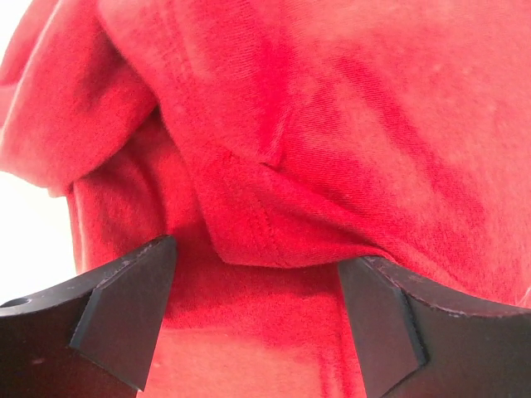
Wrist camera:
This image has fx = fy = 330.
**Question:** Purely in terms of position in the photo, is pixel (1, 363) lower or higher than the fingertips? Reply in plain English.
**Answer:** Pixel (1, 363) is lower in the photo.

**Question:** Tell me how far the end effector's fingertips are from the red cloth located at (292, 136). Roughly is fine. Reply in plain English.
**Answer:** Roughly 6 centimeters.

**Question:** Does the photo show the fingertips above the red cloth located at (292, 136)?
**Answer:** No.

